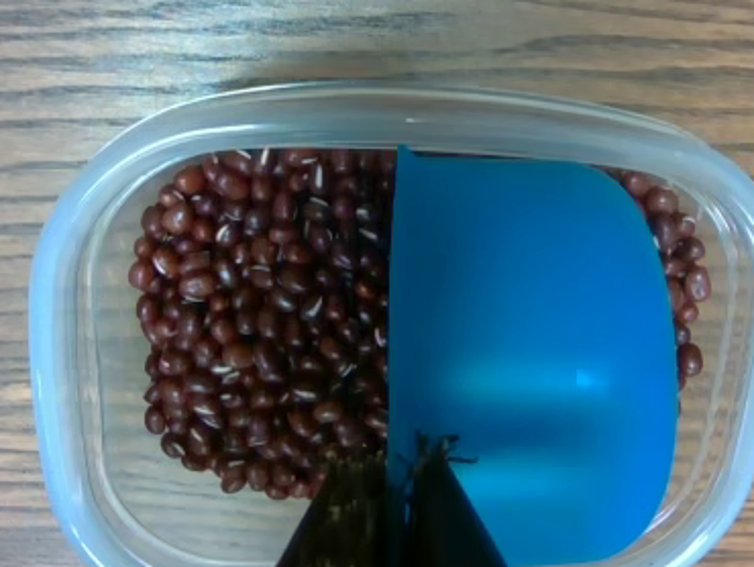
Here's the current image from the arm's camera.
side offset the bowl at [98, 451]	Left: 67 mm.
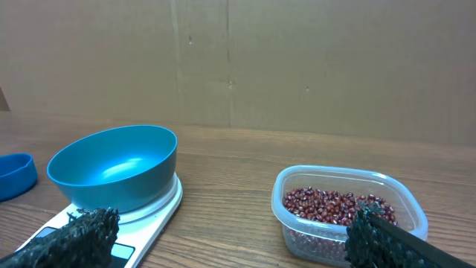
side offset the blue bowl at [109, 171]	Left: 209 mm.
